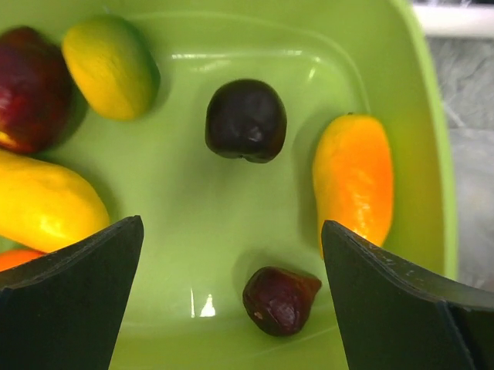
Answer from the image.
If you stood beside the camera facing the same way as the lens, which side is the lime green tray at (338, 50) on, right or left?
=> Right
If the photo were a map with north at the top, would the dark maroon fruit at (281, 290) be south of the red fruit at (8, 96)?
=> Yes
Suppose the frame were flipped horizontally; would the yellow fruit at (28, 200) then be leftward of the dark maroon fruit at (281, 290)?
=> No
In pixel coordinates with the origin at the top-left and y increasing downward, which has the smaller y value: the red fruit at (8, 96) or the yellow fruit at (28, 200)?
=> The red fruit
